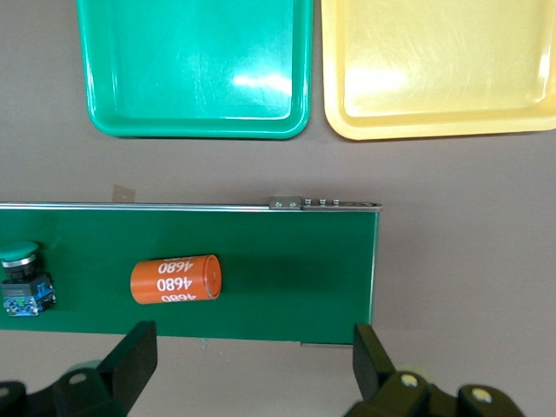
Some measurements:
the spot at pixel (63,239) depth from viewpoint = 36.9 cm
nearer to lens (the spot at pixel (541,16) / the spot at pixel (12,136)) = The spot at pixel (541,16)
the spot at pixel (36,61) z-depth = 39.7 cm
true distance the spot at pixel (12,136) to the spot at pixel (541,16) = 62.2 cm
